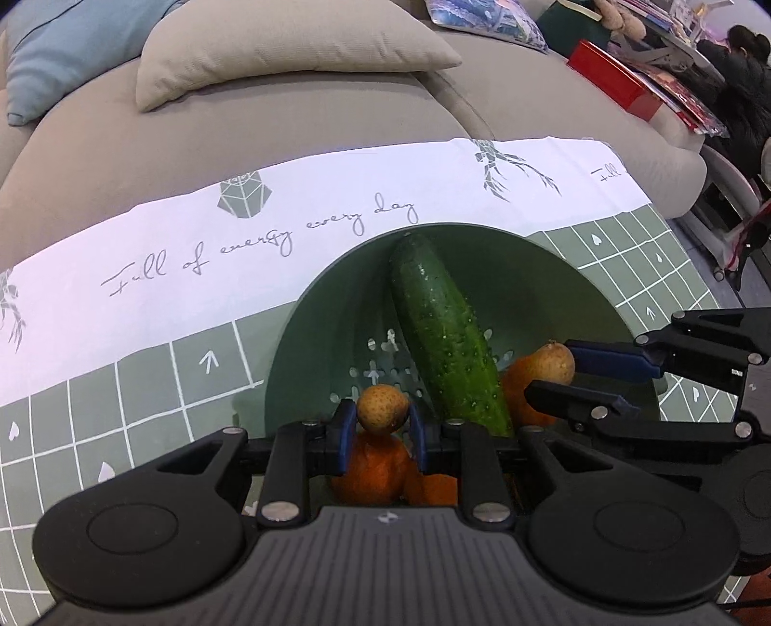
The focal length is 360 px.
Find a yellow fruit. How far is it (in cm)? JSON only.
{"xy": [381, 407], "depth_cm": 14.7}
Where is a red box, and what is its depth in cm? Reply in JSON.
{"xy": [590, 61], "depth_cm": 62.8}
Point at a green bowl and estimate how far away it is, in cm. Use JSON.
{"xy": [341, 342], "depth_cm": 20.1}
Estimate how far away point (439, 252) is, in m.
0.196
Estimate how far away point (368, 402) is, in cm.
15.0
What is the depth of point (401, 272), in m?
0.173
